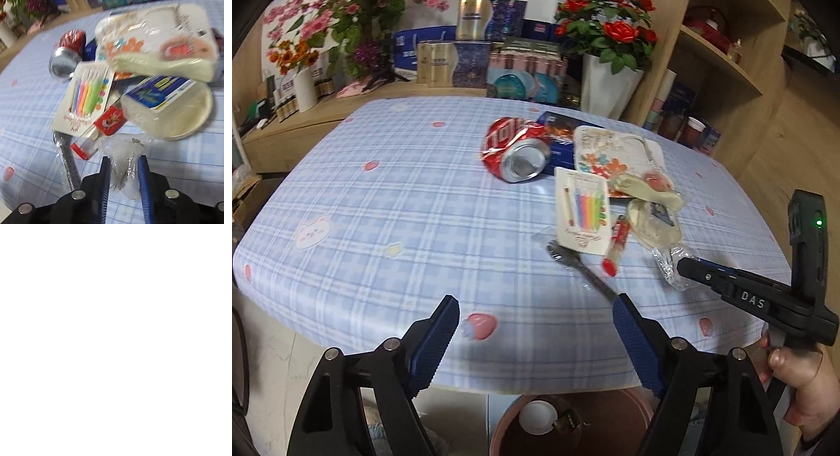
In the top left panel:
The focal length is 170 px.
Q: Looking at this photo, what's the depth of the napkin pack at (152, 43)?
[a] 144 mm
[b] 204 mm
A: [b] 204 mm
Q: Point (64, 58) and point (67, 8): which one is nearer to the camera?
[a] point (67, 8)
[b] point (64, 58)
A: [b] point (64, 58)
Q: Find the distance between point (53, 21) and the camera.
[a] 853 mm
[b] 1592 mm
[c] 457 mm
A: [a] 853 mm
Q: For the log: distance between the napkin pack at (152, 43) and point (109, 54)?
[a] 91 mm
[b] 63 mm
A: [b] 63 mm
